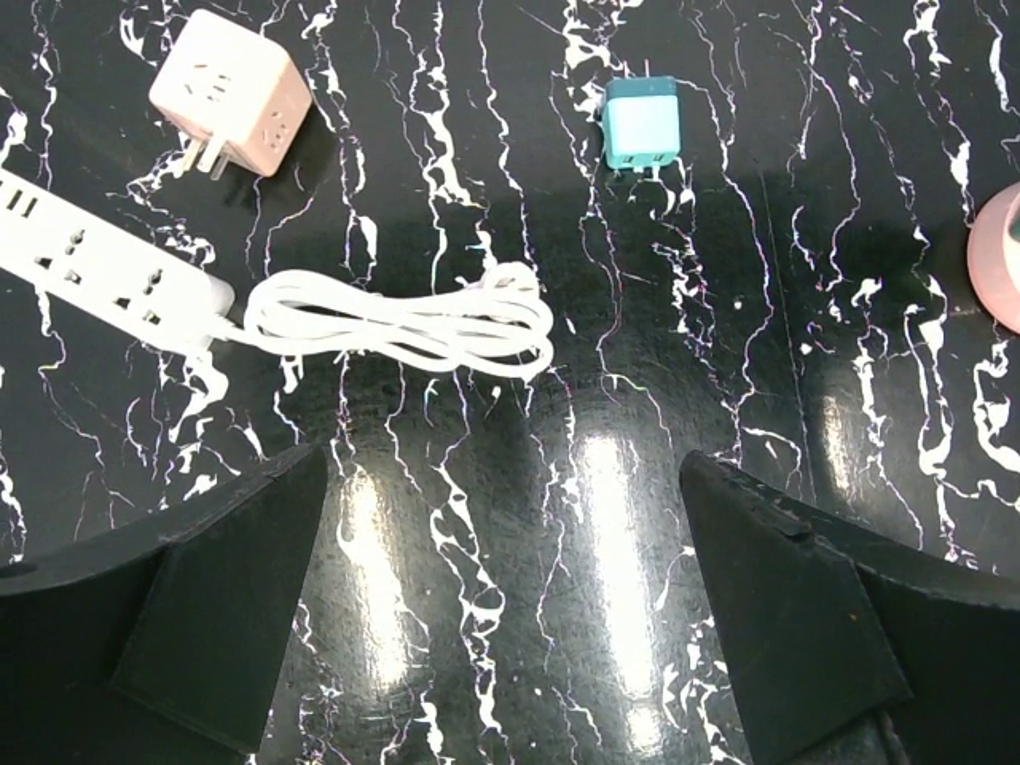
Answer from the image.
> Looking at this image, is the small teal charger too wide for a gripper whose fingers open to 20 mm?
yep
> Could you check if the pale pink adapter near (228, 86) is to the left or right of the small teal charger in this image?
left
